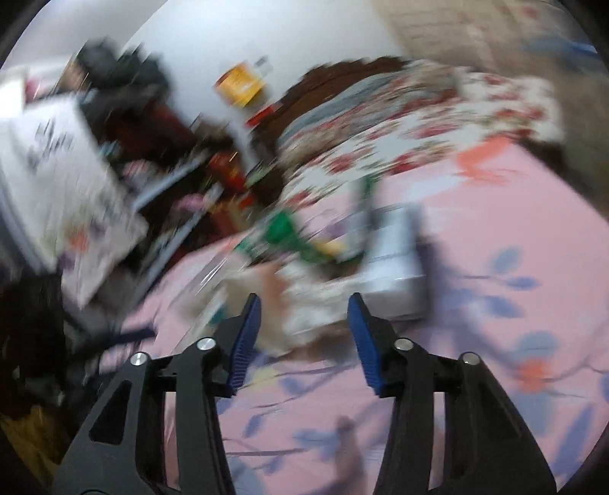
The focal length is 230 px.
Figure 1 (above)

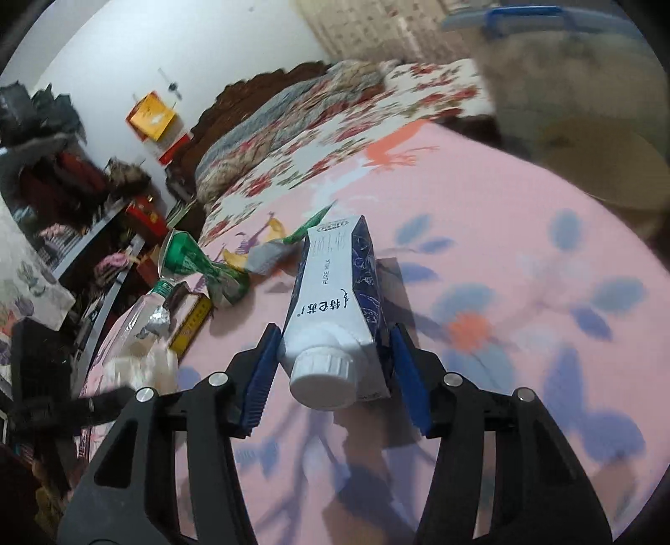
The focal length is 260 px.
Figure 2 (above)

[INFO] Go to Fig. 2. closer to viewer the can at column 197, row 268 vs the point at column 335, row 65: the can at column 197, row 268
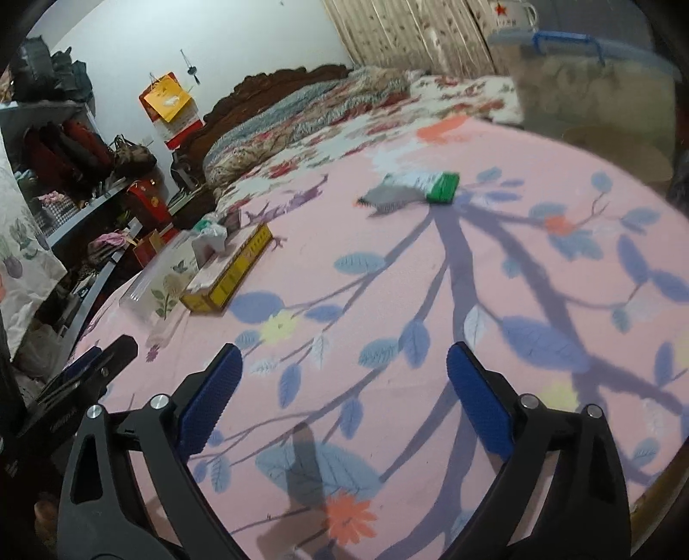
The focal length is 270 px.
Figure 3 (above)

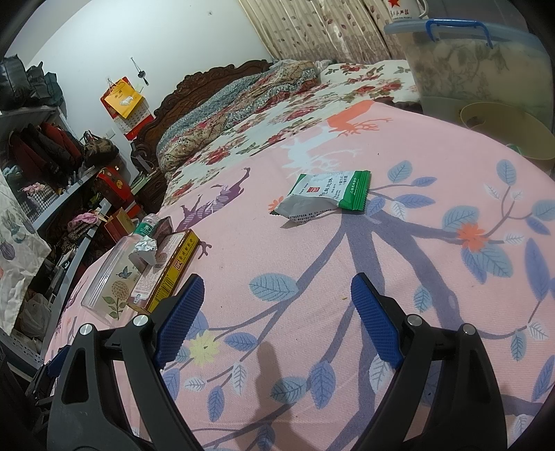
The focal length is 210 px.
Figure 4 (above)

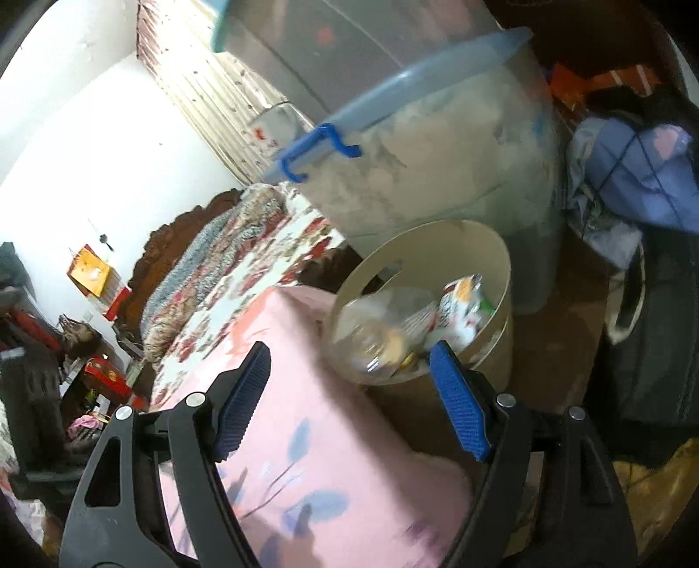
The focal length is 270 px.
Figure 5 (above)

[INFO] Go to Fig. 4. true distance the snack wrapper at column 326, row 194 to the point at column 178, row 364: 214 millimetres
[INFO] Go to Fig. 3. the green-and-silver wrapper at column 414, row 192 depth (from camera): 235 millimetres
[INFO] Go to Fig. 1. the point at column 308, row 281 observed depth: 205 millimetres
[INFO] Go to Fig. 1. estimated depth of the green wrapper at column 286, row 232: 220 millimetres
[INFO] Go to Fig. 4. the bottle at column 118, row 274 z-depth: 223 millimetres
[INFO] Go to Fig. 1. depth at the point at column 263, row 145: 2157 millimetres
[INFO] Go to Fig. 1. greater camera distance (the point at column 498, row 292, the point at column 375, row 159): the point at column 375, row 159
